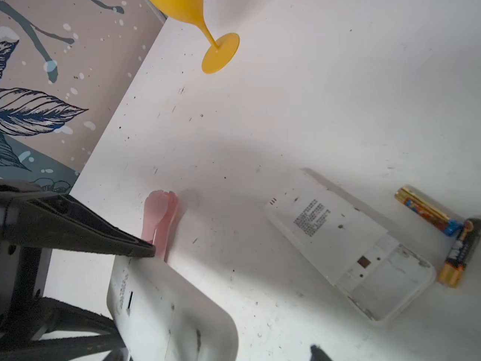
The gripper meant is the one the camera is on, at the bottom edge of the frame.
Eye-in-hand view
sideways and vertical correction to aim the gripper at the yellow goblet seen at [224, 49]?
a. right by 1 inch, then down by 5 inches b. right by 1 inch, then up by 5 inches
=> b
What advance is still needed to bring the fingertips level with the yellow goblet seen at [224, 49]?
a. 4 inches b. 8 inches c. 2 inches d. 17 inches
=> d
